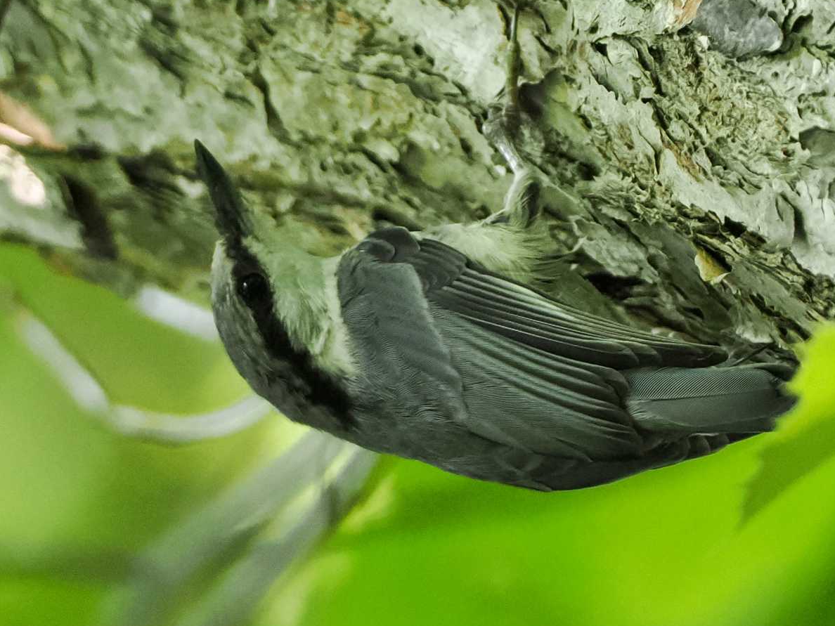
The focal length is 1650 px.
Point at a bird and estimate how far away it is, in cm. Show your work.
Location: (470, 353)
Edge pixels: (211, 284), (772, 426)
Size in pixels = √((772 - 211)² + (426 - 284)²) = 579 px
True size ≈ 10.4 cm
Distance = focal length · true size / size in pixels = 1650 · 10.4 / 579 = 29.6 cm
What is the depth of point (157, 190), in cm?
32.8
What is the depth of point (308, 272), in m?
0.32
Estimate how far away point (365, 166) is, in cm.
29.9
